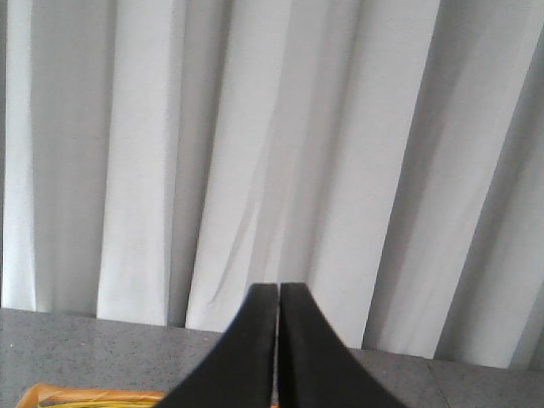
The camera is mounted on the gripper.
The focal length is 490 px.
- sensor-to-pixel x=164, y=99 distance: 61.7 cm.
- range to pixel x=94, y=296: 76.3 cm.
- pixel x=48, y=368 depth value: 63.7 cm.
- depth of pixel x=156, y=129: 63.3 cm.
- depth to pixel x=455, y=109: 66.3 cm.
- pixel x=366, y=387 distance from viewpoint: 7.1 cm.
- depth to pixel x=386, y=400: 6.8 cm.
